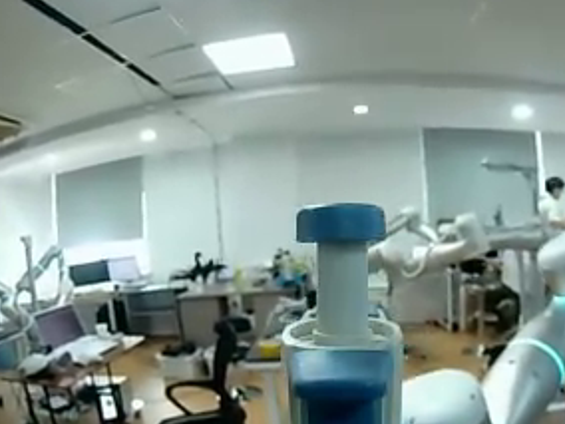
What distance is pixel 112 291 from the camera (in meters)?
5.25

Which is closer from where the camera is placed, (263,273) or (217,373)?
(217,373)

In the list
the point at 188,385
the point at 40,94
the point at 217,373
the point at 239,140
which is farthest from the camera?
the point at 239,140

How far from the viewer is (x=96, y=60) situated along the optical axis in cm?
270.5

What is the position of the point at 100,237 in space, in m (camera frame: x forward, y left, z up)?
(5.707, 2.628, -0.266)

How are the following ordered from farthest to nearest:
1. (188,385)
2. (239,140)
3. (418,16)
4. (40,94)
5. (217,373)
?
1. (239,140)
2. (40,94)
3. (418,16)
4. (188,385)
5. (217,373)

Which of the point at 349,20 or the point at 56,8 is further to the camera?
the point at 349,20

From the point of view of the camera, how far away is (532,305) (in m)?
2.13

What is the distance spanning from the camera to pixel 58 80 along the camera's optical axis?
112.36 inches

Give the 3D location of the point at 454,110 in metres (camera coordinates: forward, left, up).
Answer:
(4.288, -1.822, 1.181)

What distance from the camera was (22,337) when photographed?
2536 millimetres

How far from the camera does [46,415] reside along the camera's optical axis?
2.25 metres

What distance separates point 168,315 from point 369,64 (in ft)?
12.69

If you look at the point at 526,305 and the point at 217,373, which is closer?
the point at 217,373

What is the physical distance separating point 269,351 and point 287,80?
2.67 m

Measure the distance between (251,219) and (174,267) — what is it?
1221 millimetres

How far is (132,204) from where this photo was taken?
5.66 meters

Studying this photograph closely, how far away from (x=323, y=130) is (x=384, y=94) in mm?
1496

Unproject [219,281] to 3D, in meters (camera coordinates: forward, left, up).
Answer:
(4.671, 0.709, -0.763)

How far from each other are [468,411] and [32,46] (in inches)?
114.82

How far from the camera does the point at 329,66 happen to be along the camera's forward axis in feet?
11.24

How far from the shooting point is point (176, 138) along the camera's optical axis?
4.92m

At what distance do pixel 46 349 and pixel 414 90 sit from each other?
3.54 metres
